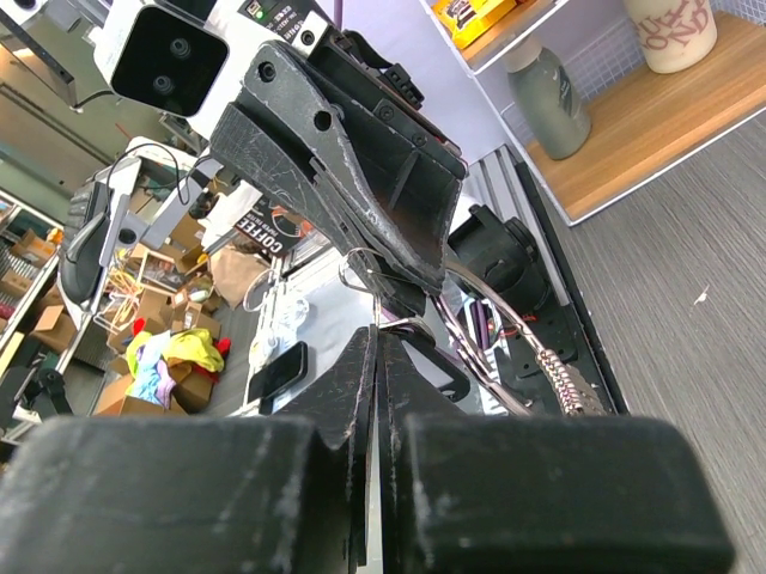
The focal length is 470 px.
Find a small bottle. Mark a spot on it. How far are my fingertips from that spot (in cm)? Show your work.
Where the fingertips would meet: pixel (376, 343), depth: about 14.9 cm
Small bottle: pixel (546, 98), depth: about 56.8 cm
Ahead = object depth - fingertip depth = 56.8 - 14.9 = 41.9 cm
Right of the fingertips: about 20.0 cm
Down from the fingertips: about -24.7 cm
Distance = sqrt(ahead^2 + right^2 + down^2) = sqrt(41.9^2 + 20.0^2 + (-24.7)^2) = 52.6 cm
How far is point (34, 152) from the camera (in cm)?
399.0
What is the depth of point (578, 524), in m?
0.030
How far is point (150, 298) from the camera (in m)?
3.162
